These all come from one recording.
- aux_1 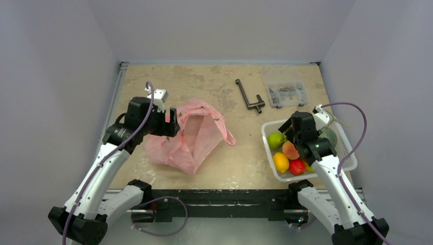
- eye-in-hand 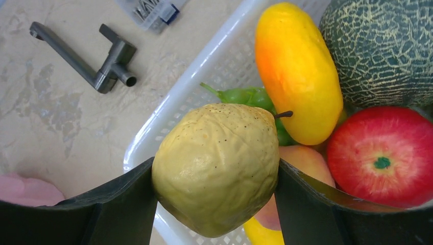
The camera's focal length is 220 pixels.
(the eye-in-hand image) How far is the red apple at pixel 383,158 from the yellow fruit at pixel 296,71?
about 3.2 inches
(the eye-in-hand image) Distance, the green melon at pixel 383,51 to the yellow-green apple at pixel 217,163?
about 5.3 inches
